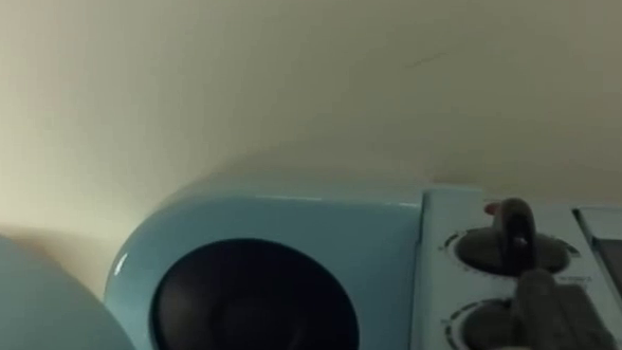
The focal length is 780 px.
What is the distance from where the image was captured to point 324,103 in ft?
1.096

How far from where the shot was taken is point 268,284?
0.311 meters

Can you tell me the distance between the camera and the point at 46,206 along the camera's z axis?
36.9 centimetres

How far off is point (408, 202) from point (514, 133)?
0.062 meters

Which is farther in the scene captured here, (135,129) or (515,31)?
(135,129)

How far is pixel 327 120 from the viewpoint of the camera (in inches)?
13.24

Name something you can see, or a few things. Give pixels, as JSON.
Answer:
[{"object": "small red light", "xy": [492, 205]}]

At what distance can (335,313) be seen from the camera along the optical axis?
1.021 feet

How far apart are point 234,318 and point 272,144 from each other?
7.8 cm

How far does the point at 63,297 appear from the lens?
8.39 inches

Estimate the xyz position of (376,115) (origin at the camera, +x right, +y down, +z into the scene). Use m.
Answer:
(0.028, -0.025, 0.332)

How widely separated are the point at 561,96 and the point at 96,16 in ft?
0.637

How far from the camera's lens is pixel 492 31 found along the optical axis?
0.314 meters

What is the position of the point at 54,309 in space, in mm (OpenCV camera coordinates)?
(-65, 35, 207)

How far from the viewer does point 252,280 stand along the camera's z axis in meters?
0.312

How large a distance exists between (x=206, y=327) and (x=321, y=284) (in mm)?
50

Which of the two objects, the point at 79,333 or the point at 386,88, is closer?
the point at 79,333

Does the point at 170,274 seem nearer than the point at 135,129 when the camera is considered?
Yes
